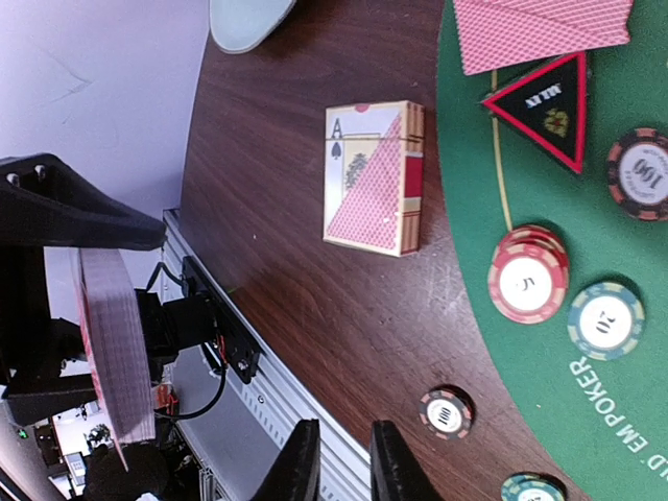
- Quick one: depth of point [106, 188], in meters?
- 0.450 meters
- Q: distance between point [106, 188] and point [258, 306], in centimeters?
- 31.7 centimeters
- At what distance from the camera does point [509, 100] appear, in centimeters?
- 15.0 centimeters
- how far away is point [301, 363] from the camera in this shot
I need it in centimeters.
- 32.6 centimeters
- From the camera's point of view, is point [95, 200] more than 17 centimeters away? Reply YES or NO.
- NO
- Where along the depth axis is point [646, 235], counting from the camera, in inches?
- 4.7 inches
